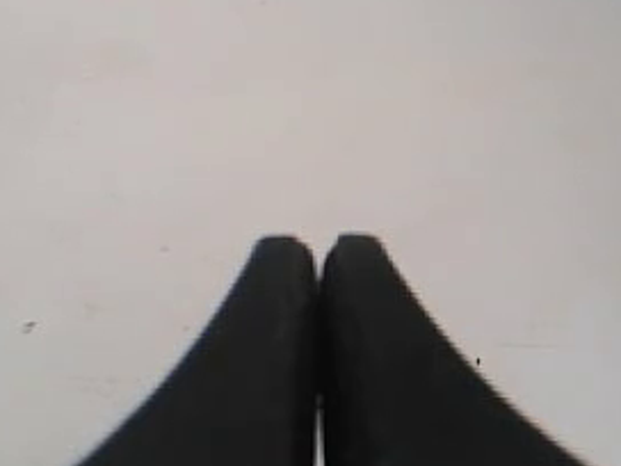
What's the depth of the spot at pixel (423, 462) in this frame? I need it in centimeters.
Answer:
7.5 cm.
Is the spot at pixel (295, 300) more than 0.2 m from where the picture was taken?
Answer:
No.
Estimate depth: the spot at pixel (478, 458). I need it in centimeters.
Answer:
7.6 cm.
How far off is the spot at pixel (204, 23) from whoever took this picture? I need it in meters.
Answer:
0.492 m.
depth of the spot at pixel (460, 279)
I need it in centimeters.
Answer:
36.5 cm.
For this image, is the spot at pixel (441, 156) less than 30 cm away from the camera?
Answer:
No.
